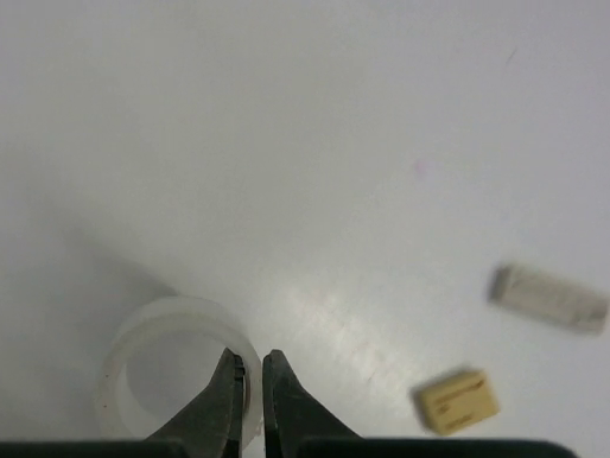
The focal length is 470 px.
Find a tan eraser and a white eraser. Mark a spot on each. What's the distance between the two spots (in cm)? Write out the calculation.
Tan eraser: pixel (456, 399), depth ≈ 22.2 cm
White eraser: pixel (550, 297), depth ≈ 22.7 cm
Offset in the image plane ≈ 6.9 cm
Depth offset = 22.7 − 22.2 = 0.5 cm
Distance = √(offset in the image plane² + depth offset²) = √(6.9² + 0.5²) = 6.9 cm
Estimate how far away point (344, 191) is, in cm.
23.5
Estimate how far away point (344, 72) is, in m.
0.24
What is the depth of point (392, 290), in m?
0.23
